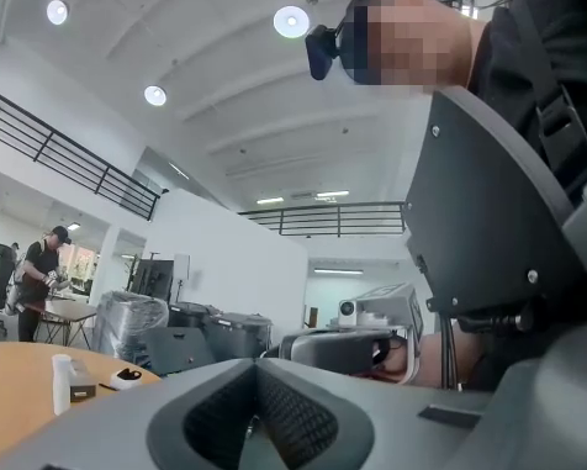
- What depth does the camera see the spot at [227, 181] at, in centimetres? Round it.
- About 1021 centimetres.
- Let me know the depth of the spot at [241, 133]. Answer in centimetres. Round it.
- About 750 centimetres.
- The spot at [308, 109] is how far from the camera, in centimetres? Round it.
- About 639 centimetres.
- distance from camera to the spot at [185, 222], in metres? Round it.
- About 5.04 metres.
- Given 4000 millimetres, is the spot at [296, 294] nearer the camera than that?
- Yes.
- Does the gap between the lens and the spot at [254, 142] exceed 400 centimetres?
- Yes.
